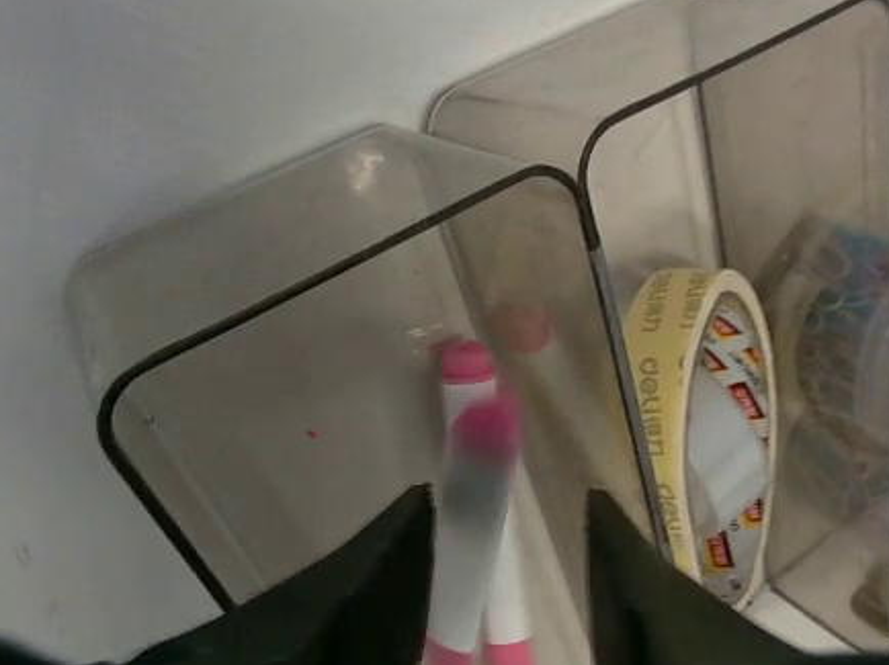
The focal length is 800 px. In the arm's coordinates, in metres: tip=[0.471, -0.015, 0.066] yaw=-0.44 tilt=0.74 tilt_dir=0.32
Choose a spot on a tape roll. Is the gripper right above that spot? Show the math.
Tape roll: pixel (715, 430)
Where the gripper would land: (389, 402)
Error right in the image ~ 0.068 m
Error up in the image ~ -0.009 m
Image right, in the arm's axes = (cos(yaw), sin(yaw)) = (cos(-0.44), sin(-0.44)) = (0.905, -0.426)
Image up, in the arm's axes = (-sin(yaw), cos(yaw)) = (0.426, 0.905)
Move = error right * image right + error up * image up = 0.068 * (0.905, -0.426) + (-0.009) * (0.426, 0.905) = (0.058, -0.037) m
Target = tip + move = (0.471, -0.015) + (0.058, -0.037) = (0.529, -0.052) m
Length of the move = sqrt(0.058**2 + (-0.037)**2) = 0.069 m
Lined up (within 0.02 m)? 0.069 >= 0.02, so no
